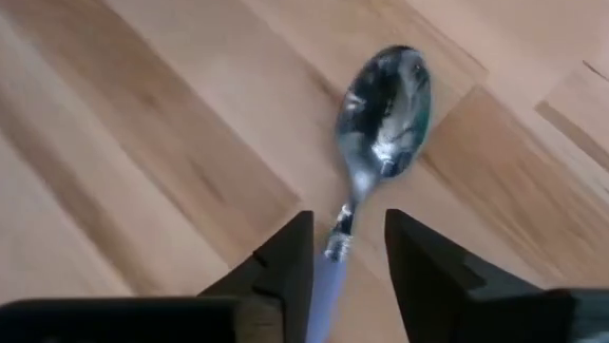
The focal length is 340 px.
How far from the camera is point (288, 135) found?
147 mm

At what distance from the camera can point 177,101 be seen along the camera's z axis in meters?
0.159

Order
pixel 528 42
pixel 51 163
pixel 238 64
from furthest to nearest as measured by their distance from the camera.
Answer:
pixel 51 163
pixel 238 64
pixel 528 42

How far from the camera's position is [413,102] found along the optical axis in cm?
12.3

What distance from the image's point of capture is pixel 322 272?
14.1cm

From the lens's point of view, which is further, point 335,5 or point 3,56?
point 3,56

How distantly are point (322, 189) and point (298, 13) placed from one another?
7.7cm

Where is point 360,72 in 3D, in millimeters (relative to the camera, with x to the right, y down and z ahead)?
(22, -38, 131)

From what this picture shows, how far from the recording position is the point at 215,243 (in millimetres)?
154

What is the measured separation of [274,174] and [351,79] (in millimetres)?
52

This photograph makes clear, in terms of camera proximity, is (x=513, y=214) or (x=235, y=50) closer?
(x=513, y=214)

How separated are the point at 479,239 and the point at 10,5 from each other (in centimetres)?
25.3

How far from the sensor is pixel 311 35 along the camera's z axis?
145 millimetres

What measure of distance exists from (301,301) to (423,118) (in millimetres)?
82

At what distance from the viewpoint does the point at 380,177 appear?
0.131m

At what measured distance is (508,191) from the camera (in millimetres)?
127

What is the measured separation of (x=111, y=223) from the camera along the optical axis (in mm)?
167

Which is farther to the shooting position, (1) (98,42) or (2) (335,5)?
(1) (98,42)

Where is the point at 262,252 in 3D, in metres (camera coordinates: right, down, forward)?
(-0.009, 0.018, 0.075)

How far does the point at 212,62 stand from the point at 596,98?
0.155 meters

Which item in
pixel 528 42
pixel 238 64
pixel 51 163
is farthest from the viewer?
pixel 51 163

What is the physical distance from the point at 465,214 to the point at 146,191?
0.140 meters

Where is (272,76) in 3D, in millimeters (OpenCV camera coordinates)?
(-14, -41, 149)
